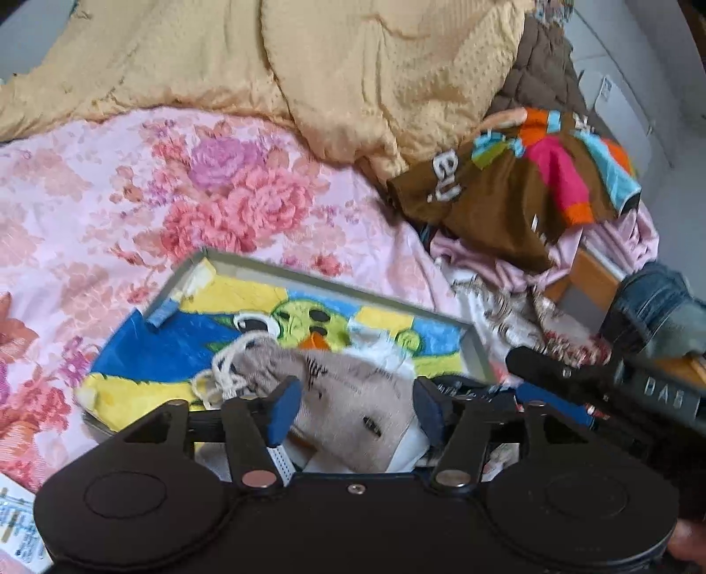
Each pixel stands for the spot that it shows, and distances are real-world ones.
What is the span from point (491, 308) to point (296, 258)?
0.299 metres

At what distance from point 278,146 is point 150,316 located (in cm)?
42.2

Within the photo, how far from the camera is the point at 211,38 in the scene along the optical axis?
48.7 centimetres

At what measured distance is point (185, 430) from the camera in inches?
2.99

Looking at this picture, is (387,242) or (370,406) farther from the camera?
(387,242)

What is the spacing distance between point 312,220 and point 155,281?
10.63 inches

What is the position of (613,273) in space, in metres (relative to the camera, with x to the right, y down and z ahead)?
(0.427, -0.052, 0.429)

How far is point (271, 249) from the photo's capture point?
45.6cm

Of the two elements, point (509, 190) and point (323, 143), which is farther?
point (323, 143)

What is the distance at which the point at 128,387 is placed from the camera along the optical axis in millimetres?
201

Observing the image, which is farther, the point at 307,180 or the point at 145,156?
the point at 307,180

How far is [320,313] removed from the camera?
1.235 ft

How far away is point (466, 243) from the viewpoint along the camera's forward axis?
51.9cm

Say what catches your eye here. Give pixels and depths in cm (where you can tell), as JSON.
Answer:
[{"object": "printed carton", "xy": [15, 524]}, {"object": "pink floral bedsheet", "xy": [110, 176], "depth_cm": 35.6}]

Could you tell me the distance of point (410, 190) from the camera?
0.567 meters

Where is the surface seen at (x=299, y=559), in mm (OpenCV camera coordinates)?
(-9, 40, 40)

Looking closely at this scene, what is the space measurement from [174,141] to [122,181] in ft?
0.416

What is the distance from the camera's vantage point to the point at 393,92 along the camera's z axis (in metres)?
0.686
